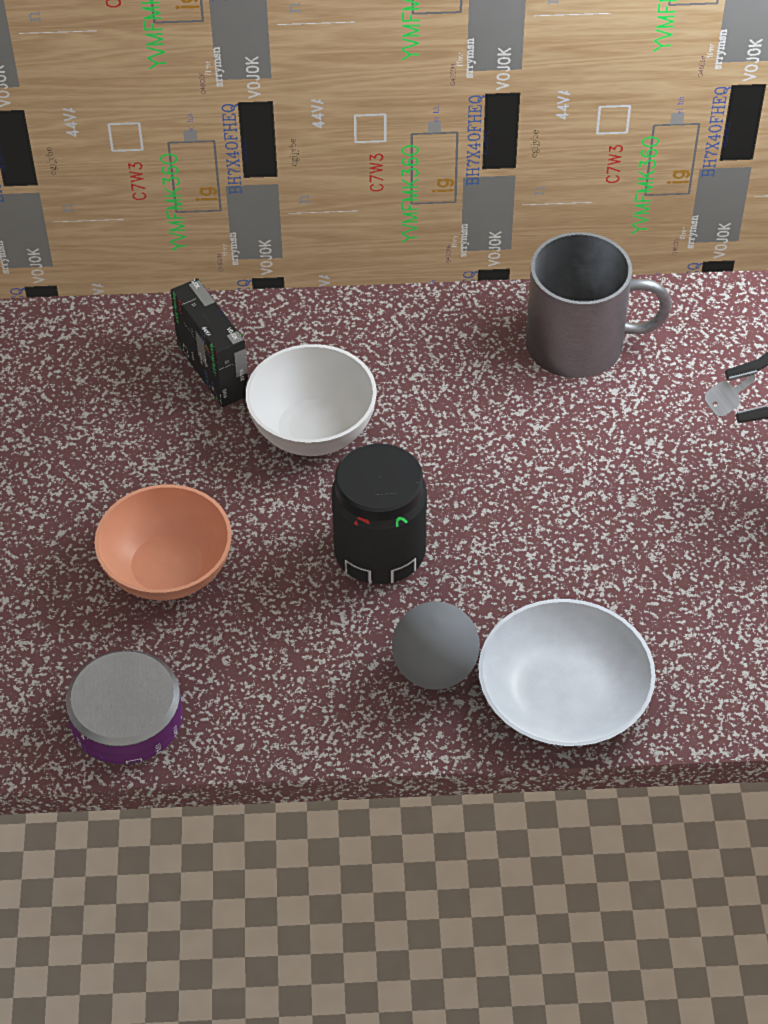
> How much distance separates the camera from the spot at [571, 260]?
1.78 metres.
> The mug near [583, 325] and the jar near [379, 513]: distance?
0.28 metres.
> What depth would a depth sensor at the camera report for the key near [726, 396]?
1.61 metres.
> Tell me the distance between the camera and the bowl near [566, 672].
1.58 metres.
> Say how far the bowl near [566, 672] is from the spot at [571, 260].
0.39 metres.
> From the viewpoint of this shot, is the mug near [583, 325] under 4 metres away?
Yes.
